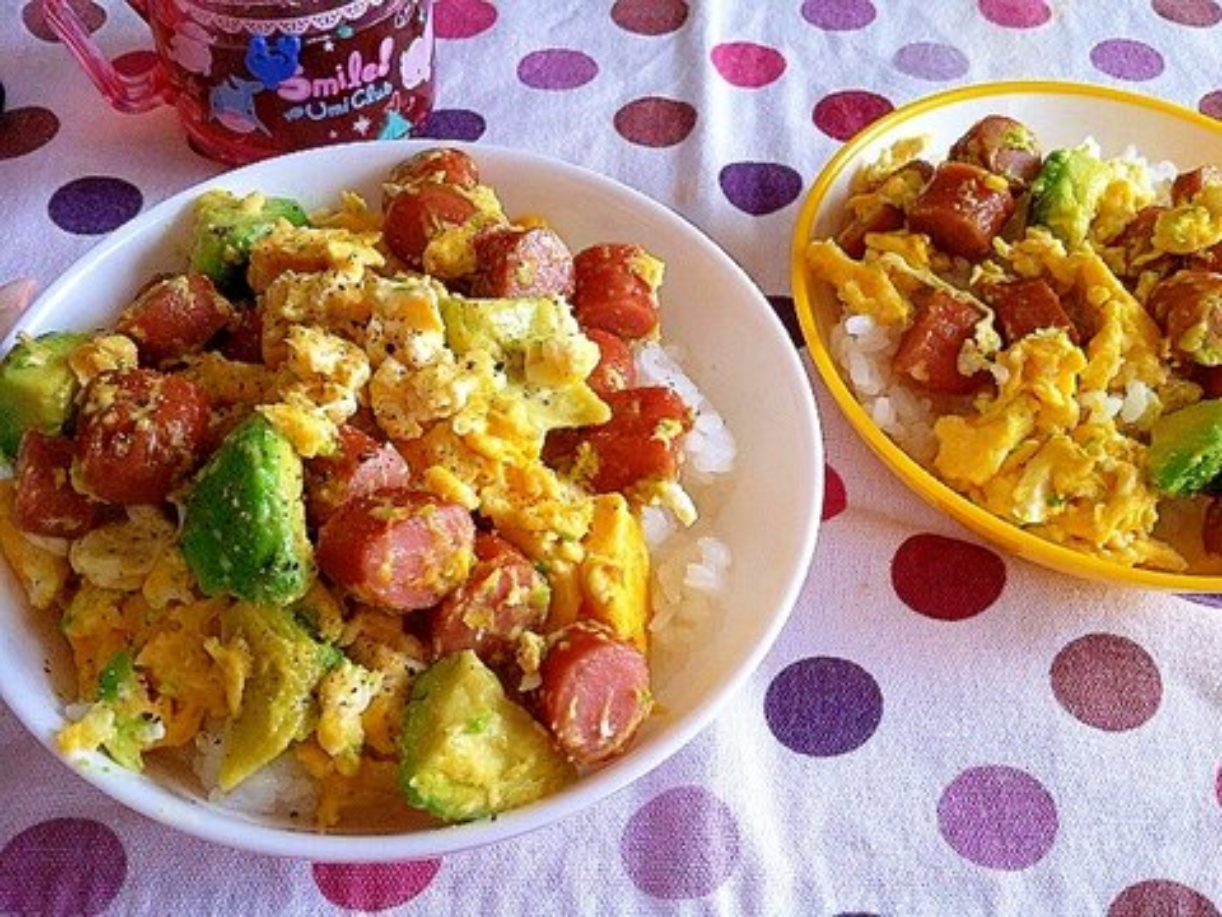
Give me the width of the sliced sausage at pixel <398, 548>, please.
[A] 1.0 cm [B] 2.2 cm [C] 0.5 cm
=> [B] 2.2 cm
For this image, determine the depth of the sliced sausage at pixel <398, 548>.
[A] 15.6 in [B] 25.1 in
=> [A] 15.6 in
